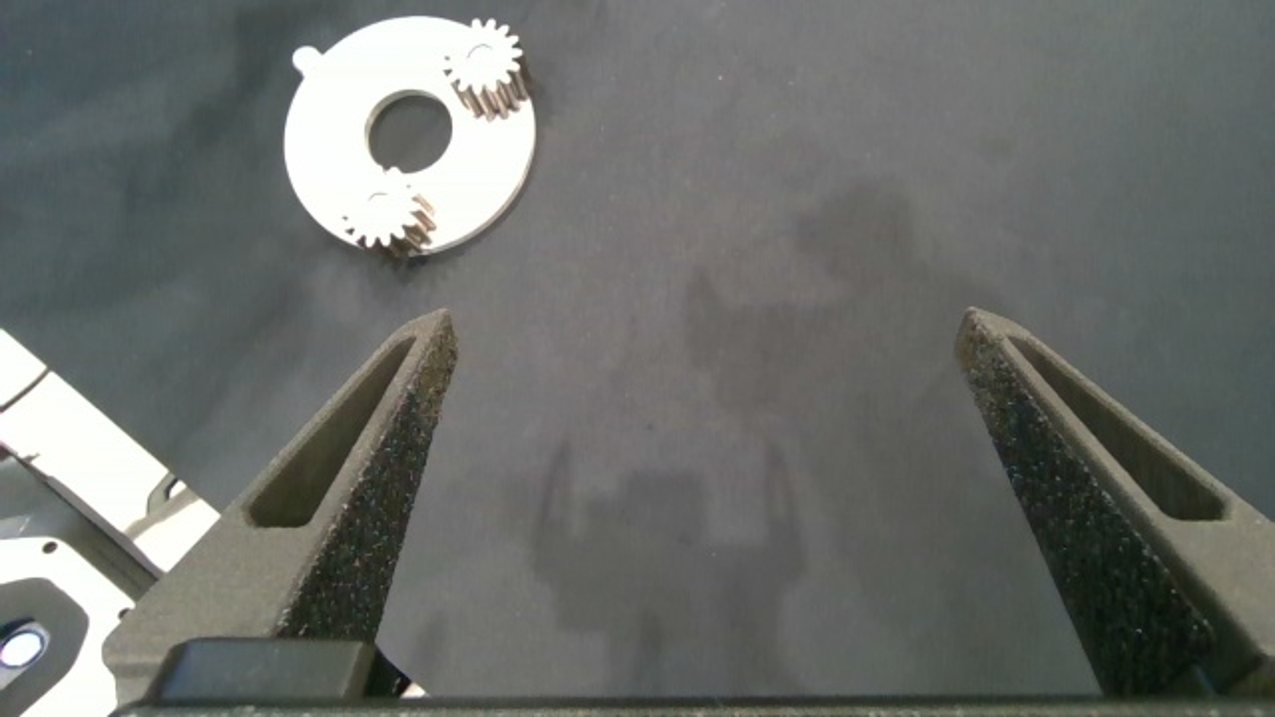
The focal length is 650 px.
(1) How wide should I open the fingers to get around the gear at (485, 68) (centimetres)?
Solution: 4.4
